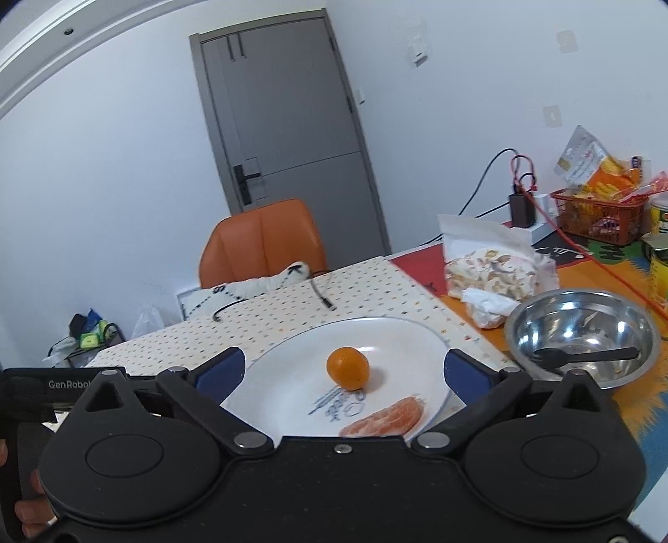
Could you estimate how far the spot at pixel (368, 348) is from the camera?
about 0.333 metres

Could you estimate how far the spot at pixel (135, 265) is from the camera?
about 1.621 metres

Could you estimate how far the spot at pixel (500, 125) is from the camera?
about 0.754 metres

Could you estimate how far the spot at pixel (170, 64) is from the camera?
about 1.361 metres

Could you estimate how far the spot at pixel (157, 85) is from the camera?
about 1.377 metres

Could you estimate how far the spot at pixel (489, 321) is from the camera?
about 0.323 metres

